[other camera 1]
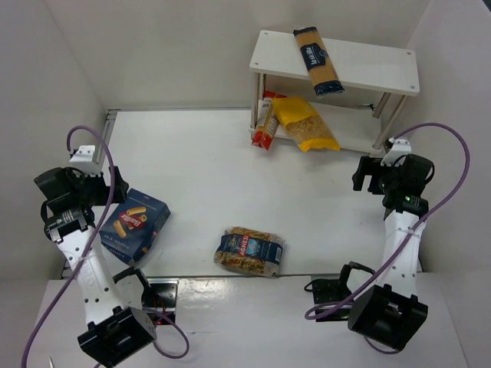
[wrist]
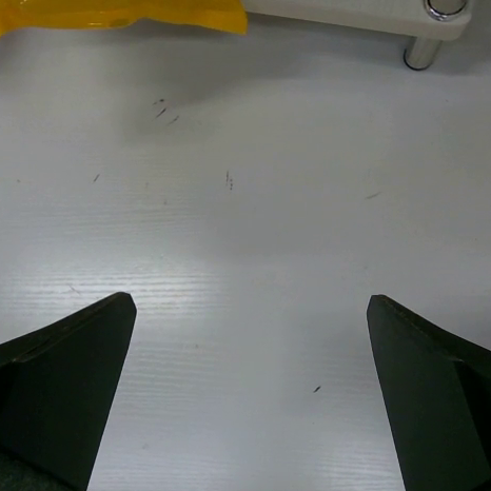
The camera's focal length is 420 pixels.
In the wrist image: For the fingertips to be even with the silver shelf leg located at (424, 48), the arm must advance 250 mm.
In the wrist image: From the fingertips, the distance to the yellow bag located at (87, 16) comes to 213 mm.
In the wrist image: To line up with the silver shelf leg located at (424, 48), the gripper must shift right.
